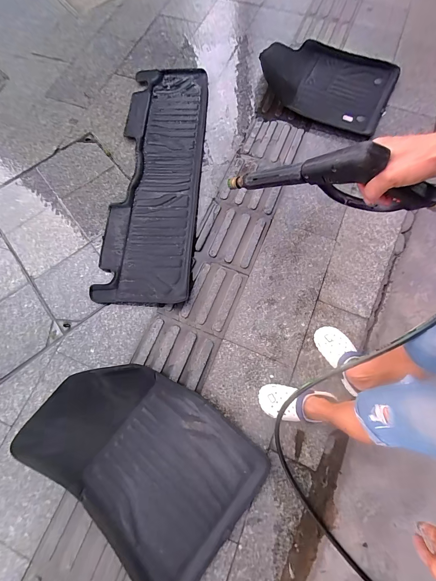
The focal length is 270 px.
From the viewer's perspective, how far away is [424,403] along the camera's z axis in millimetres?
447

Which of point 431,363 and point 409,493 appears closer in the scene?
point 431,363

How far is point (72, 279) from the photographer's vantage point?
1.182 metres

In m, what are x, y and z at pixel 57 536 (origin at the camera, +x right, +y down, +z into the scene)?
(-0.532, 0.814, 0.883)

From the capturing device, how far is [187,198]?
1.265 meters

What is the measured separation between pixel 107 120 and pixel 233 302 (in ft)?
3.930

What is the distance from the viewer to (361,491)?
0.920m

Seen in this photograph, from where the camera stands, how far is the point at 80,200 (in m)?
1.299

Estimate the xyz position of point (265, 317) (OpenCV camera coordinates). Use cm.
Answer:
(19.8, 11.2, 110.1)

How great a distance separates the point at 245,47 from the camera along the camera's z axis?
143.4cm

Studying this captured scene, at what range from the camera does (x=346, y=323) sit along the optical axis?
1.086 meters

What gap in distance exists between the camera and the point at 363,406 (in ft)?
1.783

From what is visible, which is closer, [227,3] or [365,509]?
[365,509]

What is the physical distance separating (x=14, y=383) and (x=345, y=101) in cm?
195.6

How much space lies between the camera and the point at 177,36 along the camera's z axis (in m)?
1.497

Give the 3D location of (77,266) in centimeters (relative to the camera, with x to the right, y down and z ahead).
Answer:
(-63.0, -10.8, 119.9)

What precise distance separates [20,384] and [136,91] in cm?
151.6

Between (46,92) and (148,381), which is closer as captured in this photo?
(148,381)

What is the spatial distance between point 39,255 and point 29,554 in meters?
1.098

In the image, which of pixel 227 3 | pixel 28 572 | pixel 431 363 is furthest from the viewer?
pixel 227 3

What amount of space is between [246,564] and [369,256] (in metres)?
1.217

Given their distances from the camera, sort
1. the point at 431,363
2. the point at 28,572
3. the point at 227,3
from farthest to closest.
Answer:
the point at 227,3
the point at 28,572
the point at 431,363

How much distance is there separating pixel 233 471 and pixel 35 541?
27.00 inches
